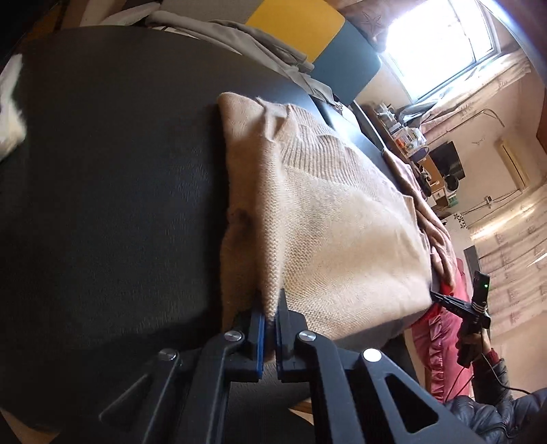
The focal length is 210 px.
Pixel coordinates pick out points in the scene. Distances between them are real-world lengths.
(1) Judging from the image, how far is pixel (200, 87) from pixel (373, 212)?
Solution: approximately 0.256 metres
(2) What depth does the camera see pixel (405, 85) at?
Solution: approximately 1.100 metres
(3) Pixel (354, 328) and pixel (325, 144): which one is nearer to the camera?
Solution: pixel (354, 328)
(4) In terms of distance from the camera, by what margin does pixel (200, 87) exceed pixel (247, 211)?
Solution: approximately 0.056 metres
